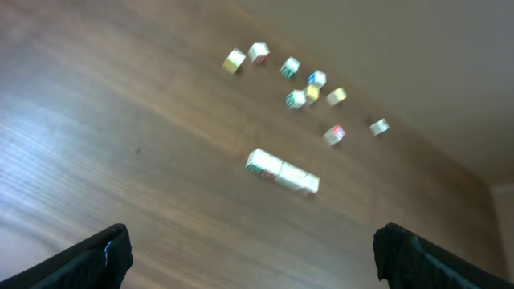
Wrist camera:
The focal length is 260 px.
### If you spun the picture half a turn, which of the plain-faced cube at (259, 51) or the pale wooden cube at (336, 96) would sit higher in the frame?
the pale wooden cube

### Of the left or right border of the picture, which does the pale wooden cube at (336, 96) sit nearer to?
right

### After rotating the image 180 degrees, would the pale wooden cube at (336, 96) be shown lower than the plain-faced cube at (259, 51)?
no

